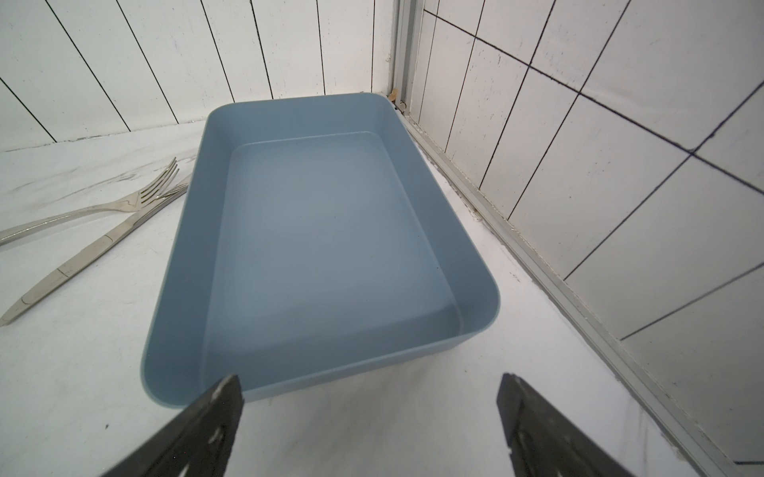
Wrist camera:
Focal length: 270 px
<question>By how much, and which way, is the blue-grey storage box at <322, 231> off to the side of the gripper? (in mm)</question>
<answer>44 mm to the left</answer>
<question>How far must I push the gripper forward so the fingertips line up with the blue-grey storage box at <322, 231>? (in mm)</question>
<answer>143 mm</answer>
